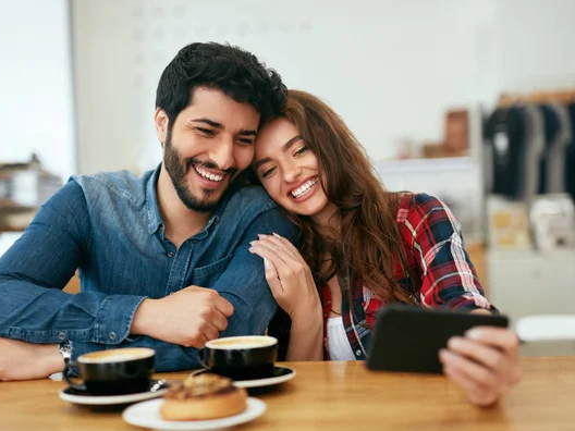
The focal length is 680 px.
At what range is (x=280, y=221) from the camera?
1.73 meters

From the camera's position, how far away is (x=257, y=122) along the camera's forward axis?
66.2 inches

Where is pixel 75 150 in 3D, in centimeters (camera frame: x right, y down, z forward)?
(-178, -54, 568)

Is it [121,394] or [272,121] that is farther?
[272,121]

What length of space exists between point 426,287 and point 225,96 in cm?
64

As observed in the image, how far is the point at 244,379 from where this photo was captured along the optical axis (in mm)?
1035

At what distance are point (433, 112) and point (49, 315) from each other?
475cm

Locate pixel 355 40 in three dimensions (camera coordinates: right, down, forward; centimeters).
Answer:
(57, -147, 574)

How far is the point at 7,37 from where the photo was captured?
207 inches

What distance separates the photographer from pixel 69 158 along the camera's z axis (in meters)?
5.58

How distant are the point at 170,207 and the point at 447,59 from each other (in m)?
4.45

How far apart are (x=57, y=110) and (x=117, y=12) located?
1.04 m

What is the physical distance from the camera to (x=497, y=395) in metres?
0.93

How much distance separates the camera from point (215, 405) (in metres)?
0.83

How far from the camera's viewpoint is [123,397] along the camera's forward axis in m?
0.96

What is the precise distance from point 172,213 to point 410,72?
14.2ft

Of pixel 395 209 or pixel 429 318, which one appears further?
pixel 395 209

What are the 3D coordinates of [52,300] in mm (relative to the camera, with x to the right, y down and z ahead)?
(-465, 169, 1341)

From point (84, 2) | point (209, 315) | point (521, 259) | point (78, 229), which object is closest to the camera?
point (209, 315)

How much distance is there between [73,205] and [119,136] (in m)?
4.33

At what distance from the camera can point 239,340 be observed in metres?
1.10

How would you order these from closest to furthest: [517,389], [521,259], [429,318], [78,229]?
[429,318] → [517,389] → [78,229] → [521,259]

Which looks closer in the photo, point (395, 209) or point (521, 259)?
point (395, 209)
